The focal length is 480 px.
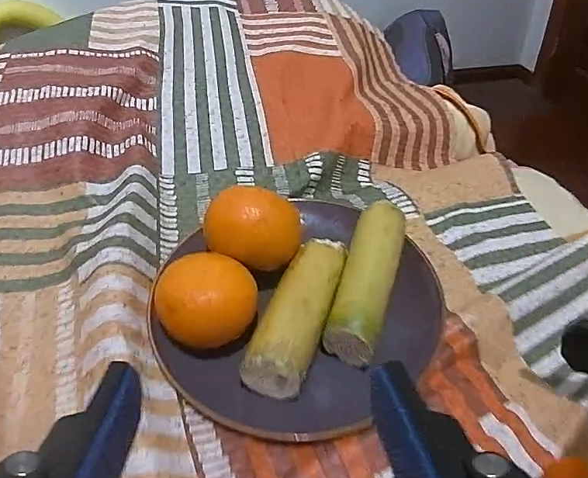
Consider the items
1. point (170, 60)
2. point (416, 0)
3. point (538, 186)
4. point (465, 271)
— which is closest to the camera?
point (465, 271)

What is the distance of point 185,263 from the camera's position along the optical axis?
28.5cm

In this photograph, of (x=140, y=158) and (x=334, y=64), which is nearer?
(x=140, y=158)

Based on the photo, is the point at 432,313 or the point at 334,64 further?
the point at 334,64

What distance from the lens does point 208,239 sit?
0.31 metres

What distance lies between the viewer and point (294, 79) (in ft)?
1.66

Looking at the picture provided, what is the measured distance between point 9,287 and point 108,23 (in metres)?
0.35

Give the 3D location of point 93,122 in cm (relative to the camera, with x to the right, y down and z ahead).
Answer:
(-18.4, -10.9, 40.5)

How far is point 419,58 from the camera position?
4.581 ft

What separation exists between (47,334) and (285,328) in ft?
0.55

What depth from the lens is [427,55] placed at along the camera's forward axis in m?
1.39

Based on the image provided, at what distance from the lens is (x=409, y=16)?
4.574 feet

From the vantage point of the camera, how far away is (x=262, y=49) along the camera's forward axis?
21.36 inches

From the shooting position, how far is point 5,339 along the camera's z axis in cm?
28.9

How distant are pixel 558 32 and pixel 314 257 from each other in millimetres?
2129

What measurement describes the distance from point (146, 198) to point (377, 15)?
1435 millimetres

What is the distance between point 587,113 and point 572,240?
6.099 feet

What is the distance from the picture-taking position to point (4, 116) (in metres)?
0.39

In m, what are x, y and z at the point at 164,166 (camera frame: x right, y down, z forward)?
(-0.118, -0.067, 0.422)

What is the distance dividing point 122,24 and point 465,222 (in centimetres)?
44.6

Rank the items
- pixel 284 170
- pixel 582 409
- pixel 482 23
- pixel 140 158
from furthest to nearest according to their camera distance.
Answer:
pixel 482 23 > pixel 284 170 > pixel 140 158 > pixel 582 409

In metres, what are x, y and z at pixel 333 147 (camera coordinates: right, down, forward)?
(0.038, -0.086, 0.443)
